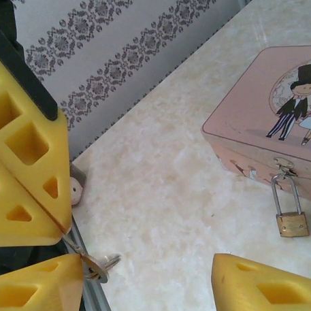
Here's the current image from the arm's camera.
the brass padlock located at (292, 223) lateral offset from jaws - Right 164mm
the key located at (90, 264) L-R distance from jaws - Left 21mm
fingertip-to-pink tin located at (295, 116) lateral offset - Right 170mm
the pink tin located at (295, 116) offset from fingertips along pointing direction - 226mm
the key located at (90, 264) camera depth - 98mm
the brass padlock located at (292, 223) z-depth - 298mm
